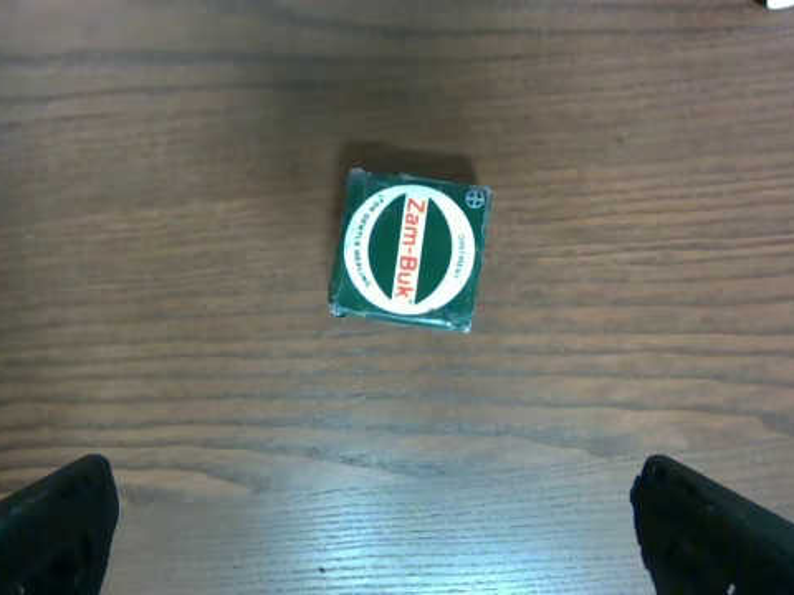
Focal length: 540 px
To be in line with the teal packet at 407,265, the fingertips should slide 1.7cm to the right.
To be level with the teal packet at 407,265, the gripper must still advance 14.2cm.
